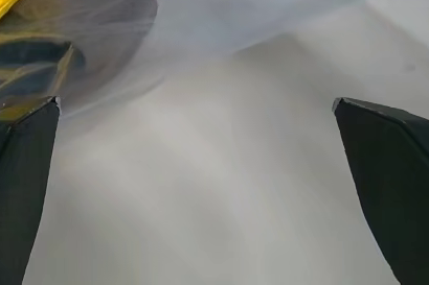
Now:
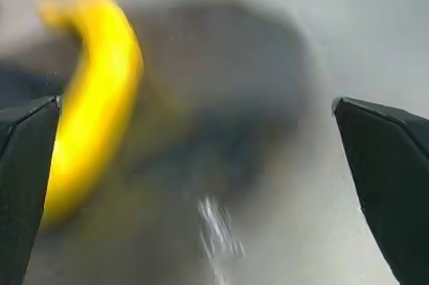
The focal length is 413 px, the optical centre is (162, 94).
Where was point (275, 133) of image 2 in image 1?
[106, 72]
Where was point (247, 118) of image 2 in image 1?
[92, 54]
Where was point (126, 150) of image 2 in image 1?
out of view
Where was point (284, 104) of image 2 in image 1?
[125, 55]
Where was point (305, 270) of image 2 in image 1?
[69, 164]
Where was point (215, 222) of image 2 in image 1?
hidden
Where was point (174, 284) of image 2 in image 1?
out of view
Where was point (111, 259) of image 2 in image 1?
out of view
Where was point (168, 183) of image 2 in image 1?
[9, 78]
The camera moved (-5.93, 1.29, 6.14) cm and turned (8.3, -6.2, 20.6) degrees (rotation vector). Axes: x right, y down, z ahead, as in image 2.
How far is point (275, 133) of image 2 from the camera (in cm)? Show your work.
Match in image 1: (106, 72)
Lens distortion: small
Without the rotation = (106, 72) rotated by (-8.3, 6.2, -20.6) degrees = (156, 144)
Shift in x = 156 - 275 = -119 px
Pixels from centre = 156 - 162 = -6 px
Depth = (focal length * move right - pixels from centre * move ahead) / shift = (413 * (-5.93) - (-6) * 6.14) / (-119) = (-2449.09 - (-36.84)) / (-119) = -2412.25 / (-119) = 20.3 cm
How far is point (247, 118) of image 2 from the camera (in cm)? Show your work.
Match in image 1: (92, 54)
Lens distortion: small
Without the rotation = (92, 54) rotated by (-8.3, 6.2, -20.6) degrees = (138, 132)
Shift in x = 138 - 247 = -109 px
Pixels from centre = 138 - 162 = -24 px
Depth = (focal length * move right - pixels from centre * move ahead) / shift = (413 * (-5.93) - (-24) * 6.14) / (-109) = (-2449.09 - (-147.36)) / (-109) = -2301.73 / (-109) = 21.1 cm
